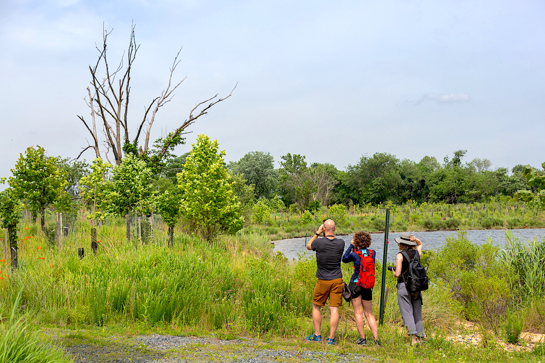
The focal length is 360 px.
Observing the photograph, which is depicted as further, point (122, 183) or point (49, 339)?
point (122, 183)

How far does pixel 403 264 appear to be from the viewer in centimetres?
541

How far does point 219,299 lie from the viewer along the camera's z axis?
22.6 ft

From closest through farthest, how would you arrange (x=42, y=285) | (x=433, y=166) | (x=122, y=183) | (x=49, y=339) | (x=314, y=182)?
(x=49, y=339), (x=42, y=285), (x=122, y=183), (x=314, y=182), (x=433, y=166)

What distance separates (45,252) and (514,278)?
10702 millimetres

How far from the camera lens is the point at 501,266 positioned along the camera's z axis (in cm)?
764

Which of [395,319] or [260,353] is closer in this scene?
[260,353]

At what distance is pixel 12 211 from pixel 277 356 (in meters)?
8.25

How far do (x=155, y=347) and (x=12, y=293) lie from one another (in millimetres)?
3413

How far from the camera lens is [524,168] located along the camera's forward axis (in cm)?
619

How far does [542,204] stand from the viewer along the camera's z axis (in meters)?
6.44

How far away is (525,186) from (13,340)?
5746 centimetres

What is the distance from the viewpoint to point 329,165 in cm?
6309

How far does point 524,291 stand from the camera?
7617 mm

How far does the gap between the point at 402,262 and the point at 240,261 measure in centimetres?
490

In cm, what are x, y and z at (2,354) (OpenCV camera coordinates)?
(-242, 155, 326)

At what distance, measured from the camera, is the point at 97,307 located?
589cm

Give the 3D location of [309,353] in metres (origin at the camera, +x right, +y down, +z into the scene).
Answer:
(0.49, 2.26, 4.80)

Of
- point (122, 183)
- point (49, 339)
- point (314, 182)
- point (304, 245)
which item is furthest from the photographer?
point (314, 182)

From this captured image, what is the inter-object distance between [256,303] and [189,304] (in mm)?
1208

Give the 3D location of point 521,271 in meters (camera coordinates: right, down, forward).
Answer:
(5.48, 1.98, 8.02)

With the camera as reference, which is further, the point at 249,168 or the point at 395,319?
the point at 249,168

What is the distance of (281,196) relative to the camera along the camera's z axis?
55.3m
